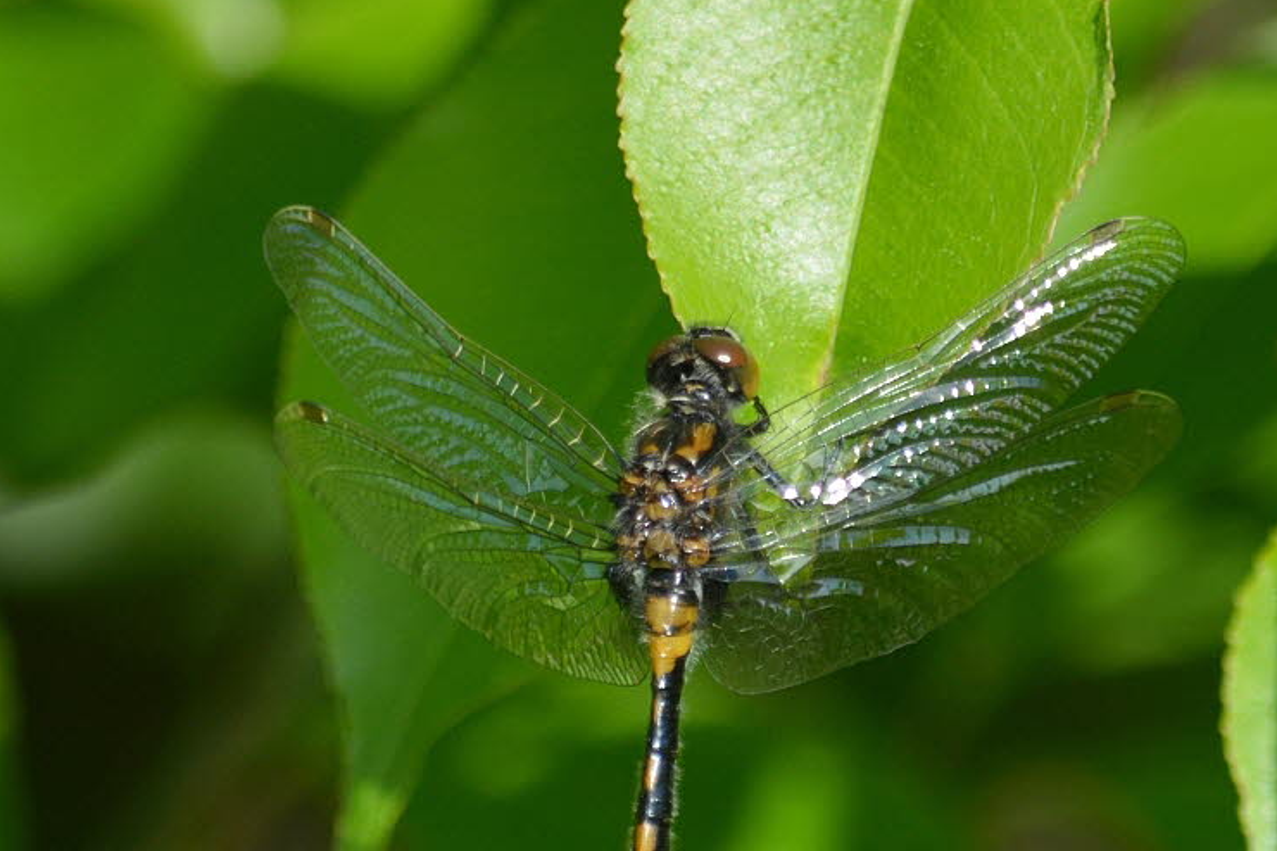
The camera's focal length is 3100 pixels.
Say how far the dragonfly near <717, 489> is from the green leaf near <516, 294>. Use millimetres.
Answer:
22mm
